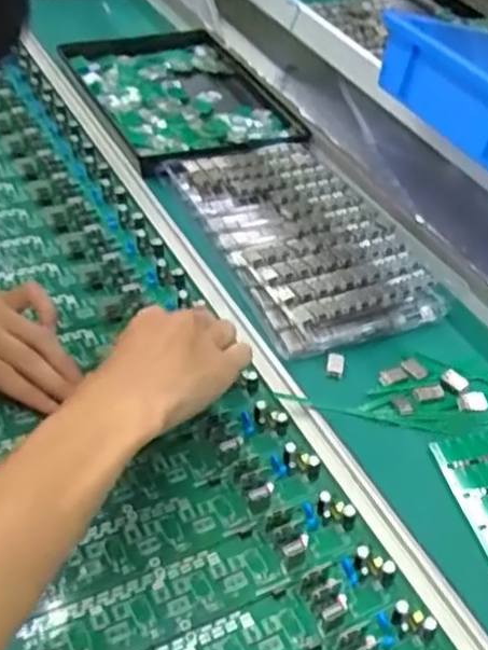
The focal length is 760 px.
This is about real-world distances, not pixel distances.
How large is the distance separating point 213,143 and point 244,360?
1.398 feet

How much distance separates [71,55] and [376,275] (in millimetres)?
582

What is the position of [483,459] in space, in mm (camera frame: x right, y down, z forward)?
(178, 101, 536)

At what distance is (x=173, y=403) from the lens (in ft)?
1.54

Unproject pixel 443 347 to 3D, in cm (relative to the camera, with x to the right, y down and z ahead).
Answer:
(17.4, 2.1, 64.4)

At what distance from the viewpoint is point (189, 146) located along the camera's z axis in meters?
0.89

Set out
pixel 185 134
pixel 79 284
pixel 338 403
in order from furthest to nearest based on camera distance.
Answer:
pixel 185 134 > pixel 79 284 > pixel 338 403

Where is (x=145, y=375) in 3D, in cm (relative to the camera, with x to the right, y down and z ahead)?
(-5.7, 3.3, 47.1)

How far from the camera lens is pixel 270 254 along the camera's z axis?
0.69 m

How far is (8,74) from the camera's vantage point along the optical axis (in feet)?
3.34

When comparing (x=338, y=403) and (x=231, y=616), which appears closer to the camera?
(x=231, y=616)

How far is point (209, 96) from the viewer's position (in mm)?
1030

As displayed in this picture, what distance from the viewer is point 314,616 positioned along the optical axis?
45.2 cm

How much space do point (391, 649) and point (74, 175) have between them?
0.61 metres

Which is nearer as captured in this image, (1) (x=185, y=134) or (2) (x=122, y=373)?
(2) (x=122, y=373)

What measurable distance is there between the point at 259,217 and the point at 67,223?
18.1 centimetres

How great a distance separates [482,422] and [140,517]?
0.27 m

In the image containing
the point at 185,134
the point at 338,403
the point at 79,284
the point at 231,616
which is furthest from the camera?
the point at 185,134

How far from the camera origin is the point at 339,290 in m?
0.66

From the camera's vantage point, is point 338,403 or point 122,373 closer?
point 122,373

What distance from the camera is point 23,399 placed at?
0.60m

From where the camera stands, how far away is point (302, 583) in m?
0.46

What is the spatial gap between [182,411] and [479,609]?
0.737ft
